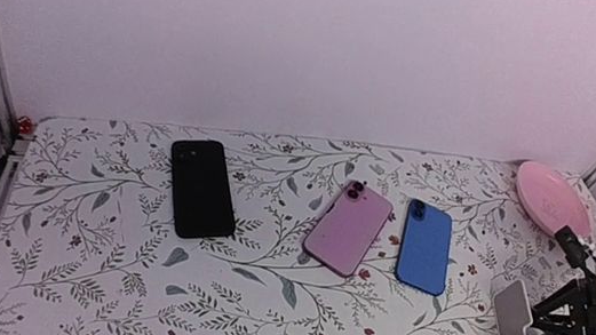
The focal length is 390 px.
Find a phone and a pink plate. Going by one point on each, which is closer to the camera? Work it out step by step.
Phone: pixel (348, 228), depth ≈ 49.3 cm
Pink plate: pixel (551, 202), depth ≈ 71.2 cm
Compare the depths: 49.3 < 71.2
Answer: phone
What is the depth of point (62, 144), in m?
0.416
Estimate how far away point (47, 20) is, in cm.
33.6
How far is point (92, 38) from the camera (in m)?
0.376
